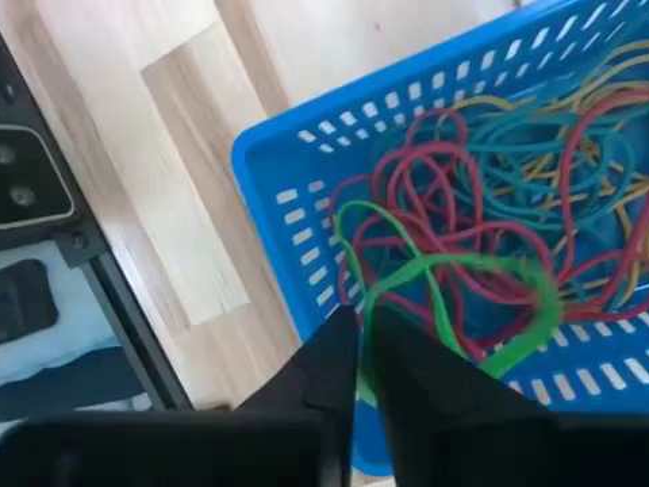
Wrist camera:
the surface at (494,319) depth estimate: 0.165 metres.
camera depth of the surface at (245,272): 0.195 metres.
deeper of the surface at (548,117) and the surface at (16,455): The surface at (548,117).
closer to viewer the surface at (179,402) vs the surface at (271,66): The surface at (271,66).
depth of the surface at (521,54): 0.125 metres.
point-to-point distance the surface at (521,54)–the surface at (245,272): 0.133 metres.
